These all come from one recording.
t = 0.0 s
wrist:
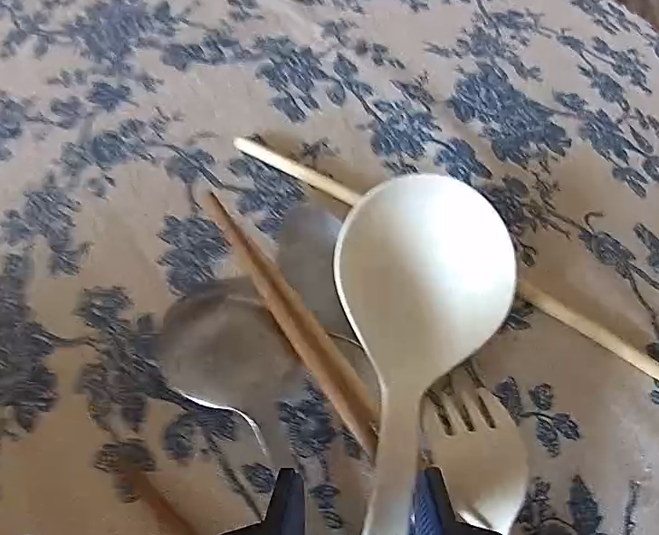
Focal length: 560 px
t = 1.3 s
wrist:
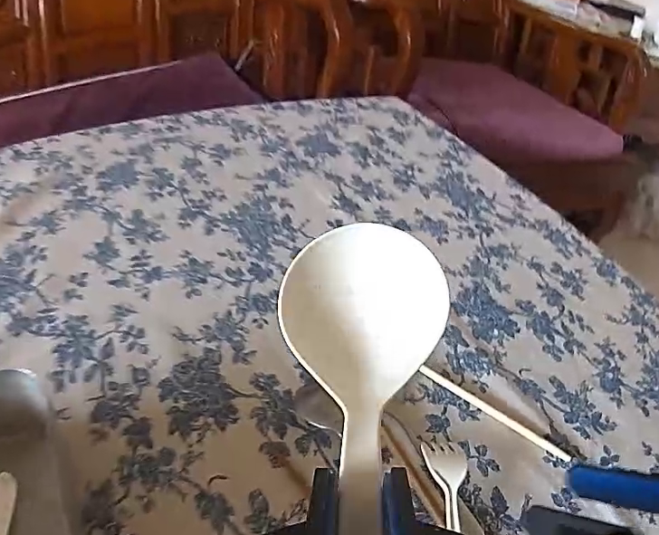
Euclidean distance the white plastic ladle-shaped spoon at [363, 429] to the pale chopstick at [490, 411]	218 mm
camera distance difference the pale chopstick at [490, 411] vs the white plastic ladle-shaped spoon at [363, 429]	191 mm
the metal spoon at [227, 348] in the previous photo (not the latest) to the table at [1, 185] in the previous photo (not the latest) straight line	129 mm
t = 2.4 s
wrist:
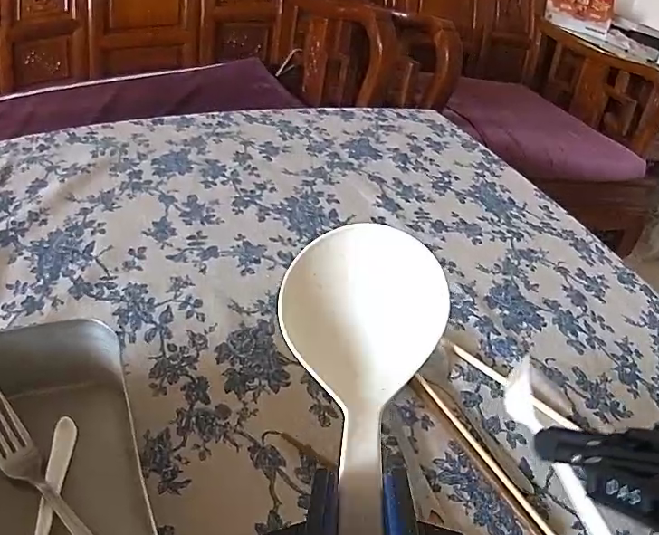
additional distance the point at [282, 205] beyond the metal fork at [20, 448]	273 mm
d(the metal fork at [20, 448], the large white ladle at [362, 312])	229 mm
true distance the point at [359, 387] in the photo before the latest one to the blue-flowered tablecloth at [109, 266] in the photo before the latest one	325 mm
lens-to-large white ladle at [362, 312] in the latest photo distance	171 mm
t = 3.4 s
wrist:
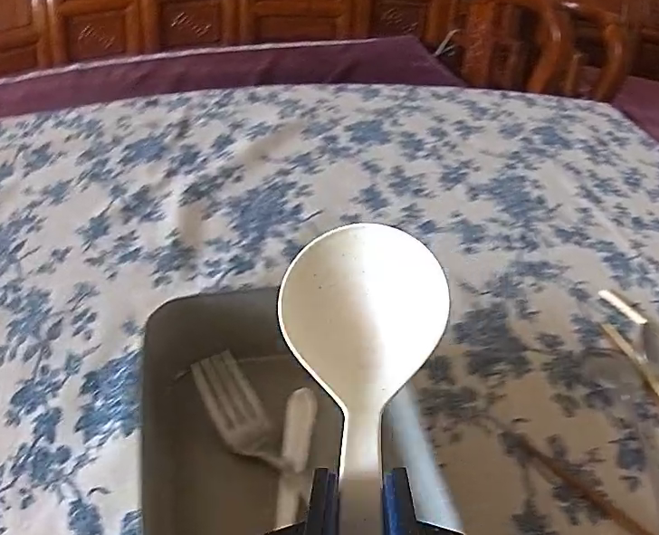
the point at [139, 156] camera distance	524 mm
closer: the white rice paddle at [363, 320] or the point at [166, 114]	the white rice paddle at [363, 320]
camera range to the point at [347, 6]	1223 mm
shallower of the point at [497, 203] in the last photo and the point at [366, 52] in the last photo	the point at [497, 203] in the last photo
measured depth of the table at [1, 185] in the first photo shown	203 mm
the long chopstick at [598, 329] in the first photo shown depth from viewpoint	172 mm
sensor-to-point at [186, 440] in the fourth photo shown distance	275 mm
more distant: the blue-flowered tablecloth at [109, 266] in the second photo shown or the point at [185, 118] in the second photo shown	the point at [185, 118] in the second photo shown
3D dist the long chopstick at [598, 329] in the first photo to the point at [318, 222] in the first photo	104 mm
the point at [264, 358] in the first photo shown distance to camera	164 mm
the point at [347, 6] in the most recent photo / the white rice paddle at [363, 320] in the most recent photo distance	1233 mm
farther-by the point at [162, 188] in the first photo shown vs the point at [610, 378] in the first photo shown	36 mm
